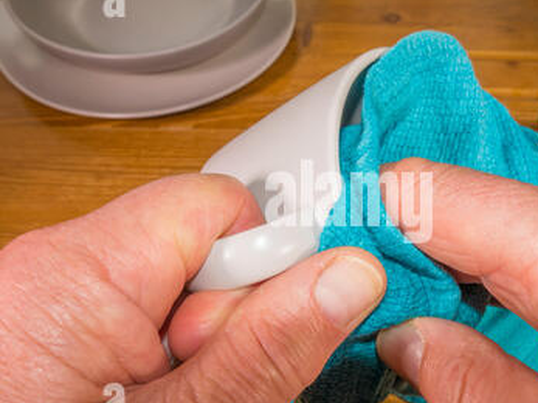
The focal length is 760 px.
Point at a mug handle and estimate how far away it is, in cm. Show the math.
Position in the image: (255, 254)
Edges: (188, 285), (317, 231)
Size in pixels = sqrt((317 - 188)^2 + (285 - 231)^2) = 140 px
Actual size: about 6.0 cm
Depth = focal length * actual size / size in pixels = 760 * 6.0 / 140 = 32.6 cm
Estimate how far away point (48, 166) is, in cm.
48.4
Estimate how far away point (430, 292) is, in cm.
36.2
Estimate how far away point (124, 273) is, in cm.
34.2
